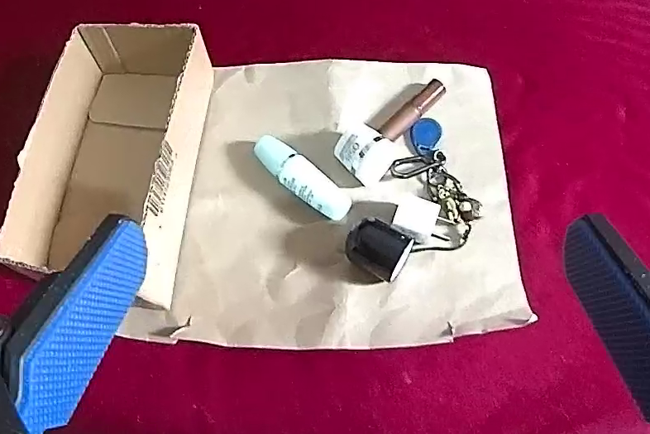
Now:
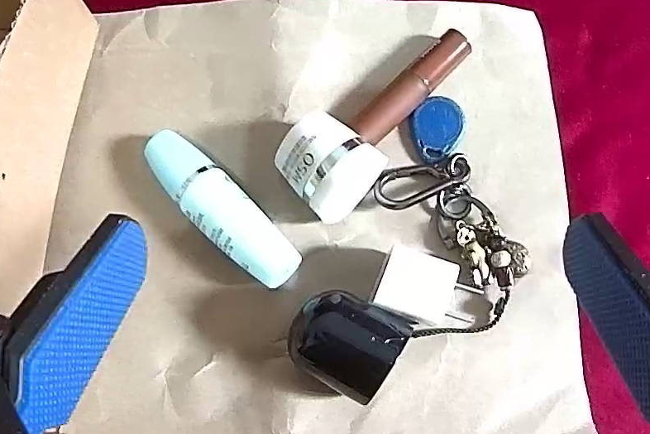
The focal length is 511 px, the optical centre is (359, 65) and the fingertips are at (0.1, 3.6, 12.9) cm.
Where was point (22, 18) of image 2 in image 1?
[186, 65]
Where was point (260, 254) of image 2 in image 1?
[328, 200]
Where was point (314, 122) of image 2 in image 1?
[358, 128]
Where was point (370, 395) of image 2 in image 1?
[391, 284]
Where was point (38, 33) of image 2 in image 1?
[191, 75]
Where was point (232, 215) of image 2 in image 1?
[312, 179]
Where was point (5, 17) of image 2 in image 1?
[146, 66]
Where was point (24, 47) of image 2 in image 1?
[186, 82]
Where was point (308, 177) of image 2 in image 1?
[355, 157]
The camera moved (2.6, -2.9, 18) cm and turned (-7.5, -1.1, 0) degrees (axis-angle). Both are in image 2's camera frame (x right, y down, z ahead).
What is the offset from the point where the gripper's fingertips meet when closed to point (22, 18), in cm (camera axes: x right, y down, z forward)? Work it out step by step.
Match in image 1: (186, 65)
Lens distortion: too large to triangulate
Estimated depth ~ 18.7 cm
Right of the camera ~ -14.7 cm
Down from the camera ~ -2.0 cm
Offset = (right, down, depth) - fingertips = (-14.7, -2.0, 18.7) - (0.1, 3.6, 12.9) = (-14.8, -5.6, 5.8) cm
Would the fingertips close on that exact spot? no
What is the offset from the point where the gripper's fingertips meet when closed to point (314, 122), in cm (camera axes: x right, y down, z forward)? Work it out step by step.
Match in image 1: (358, 128)
Lens distortion: small
With the camera's turn undone = (358, 128) rotated by (7.5, 1.1, 0) degrees = (368, 61)
Parallax in y = 61 - 122 = -61 px
Pixels from centre = 61 - 65 = -4 px
Depth = (focal length * move down - pixels from centre * move ahead) / parallax = (511 * (-2.9) - (-4) * 18) / (-61) = (-1481.9 - (-72)) / (-61) = -1409.9 / (-61) = 23.1 cm
Right of the camera = (x - centre x) * depth / focal length = (314 - 359) * 23.1 / 511 = -2.0 cm
Down from the camera = (y - centre y) * depth / focal length = (122 - 65) * 23.1 / 511 = 2.6 cm
Offset = (right, down, depth) - fingertips = (-2.0, 2.6, 23.1) - (0.1, 3.6, 12.9) = (-2.1, -1.0, 10.2) cm
Would the fingertips close on that exact spot? no
